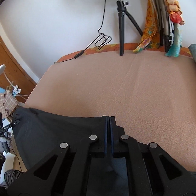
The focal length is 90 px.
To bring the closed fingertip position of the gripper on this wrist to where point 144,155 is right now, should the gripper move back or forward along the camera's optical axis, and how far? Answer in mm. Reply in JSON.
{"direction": "back", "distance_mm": 68}

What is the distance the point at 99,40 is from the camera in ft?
1.142

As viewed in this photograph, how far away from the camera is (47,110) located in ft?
0.953

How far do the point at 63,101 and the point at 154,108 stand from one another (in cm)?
25.1

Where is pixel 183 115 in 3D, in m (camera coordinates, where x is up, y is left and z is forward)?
(-0.036, -0.159, 0.118)

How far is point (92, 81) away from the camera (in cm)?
27.5

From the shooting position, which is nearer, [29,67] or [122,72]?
[122,72]

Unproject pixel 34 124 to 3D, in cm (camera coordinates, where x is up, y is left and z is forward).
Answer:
(-9.3, 22.7, 26.5)

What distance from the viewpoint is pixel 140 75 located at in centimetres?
21.5

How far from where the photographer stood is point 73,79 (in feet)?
1.077

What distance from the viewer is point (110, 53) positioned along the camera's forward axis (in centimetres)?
33.1

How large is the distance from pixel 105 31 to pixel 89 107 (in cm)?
34.2

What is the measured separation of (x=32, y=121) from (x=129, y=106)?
330 millimetres

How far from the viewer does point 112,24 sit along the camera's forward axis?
298mm

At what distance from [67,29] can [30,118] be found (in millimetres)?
472

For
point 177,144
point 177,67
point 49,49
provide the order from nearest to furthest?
point 177,144 < point 177,67 < point 49,49

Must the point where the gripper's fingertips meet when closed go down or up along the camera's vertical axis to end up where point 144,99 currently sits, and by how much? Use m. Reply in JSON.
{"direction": "up", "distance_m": 0.030}

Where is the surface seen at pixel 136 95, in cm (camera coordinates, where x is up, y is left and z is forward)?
(0.6, -8.3, 18.9)

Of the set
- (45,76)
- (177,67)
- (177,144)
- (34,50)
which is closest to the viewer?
(177,144)

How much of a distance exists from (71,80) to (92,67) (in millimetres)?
91

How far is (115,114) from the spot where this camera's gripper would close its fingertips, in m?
0.059

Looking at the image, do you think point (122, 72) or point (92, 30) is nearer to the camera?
point (122, 72)

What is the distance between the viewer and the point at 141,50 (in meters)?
0.272

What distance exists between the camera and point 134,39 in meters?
0.310

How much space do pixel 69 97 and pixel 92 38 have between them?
32.5 centimetres

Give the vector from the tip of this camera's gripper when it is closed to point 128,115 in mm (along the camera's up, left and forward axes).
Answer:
(-2, -45, 42)

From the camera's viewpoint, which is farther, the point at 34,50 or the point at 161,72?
the point at 34,50
